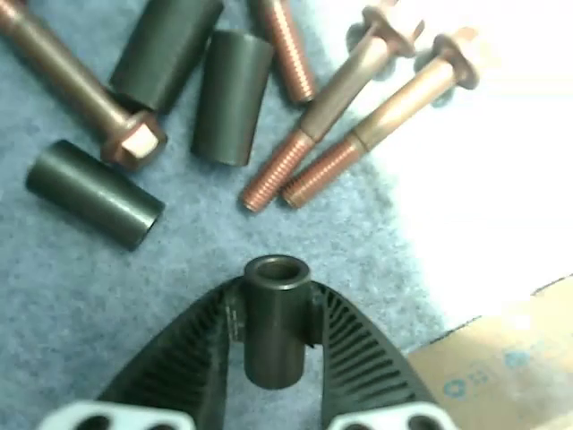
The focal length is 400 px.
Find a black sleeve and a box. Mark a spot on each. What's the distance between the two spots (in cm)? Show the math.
Black sleeve: at (274, 319), depth ≈ 11.1 cm
Box: at (500, 358), depth ≈ 13.5 cm
Difference across the image ≈ 7.6 cm
Depth difference = 13.5 - 11.1 = 2.4 cm
Straight-line distance = √(difference across the image² + depth difference²) = √(7.6² + 2.4²) = 8.0 cm
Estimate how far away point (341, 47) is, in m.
0.126
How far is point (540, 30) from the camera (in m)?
0.135
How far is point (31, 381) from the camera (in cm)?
13.7
